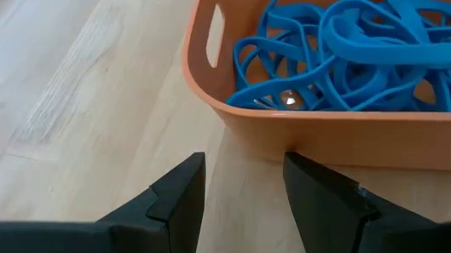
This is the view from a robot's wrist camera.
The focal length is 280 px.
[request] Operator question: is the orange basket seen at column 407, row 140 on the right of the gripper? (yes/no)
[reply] Yes.
